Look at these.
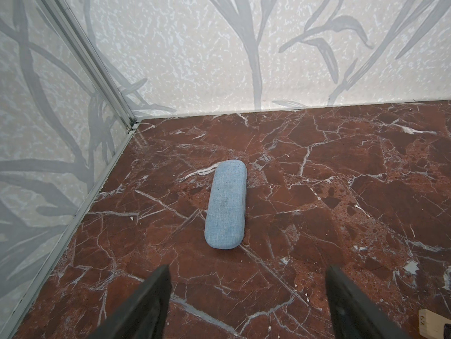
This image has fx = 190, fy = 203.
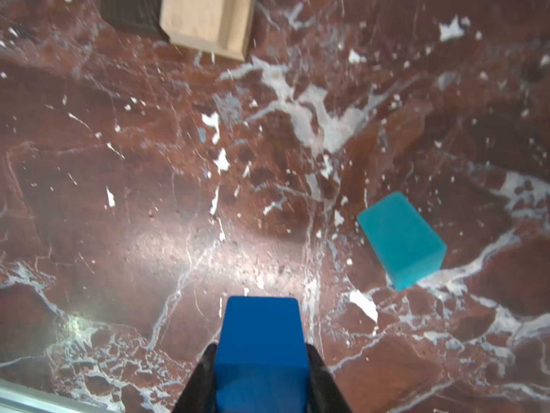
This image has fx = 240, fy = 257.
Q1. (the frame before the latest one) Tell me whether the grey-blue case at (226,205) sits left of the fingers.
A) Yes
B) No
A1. A

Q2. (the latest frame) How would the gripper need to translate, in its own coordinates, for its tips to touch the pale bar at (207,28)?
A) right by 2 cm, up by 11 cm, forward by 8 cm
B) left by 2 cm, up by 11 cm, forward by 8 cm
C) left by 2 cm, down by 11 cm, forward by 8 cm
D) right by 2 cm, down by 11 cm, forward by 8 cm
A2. B

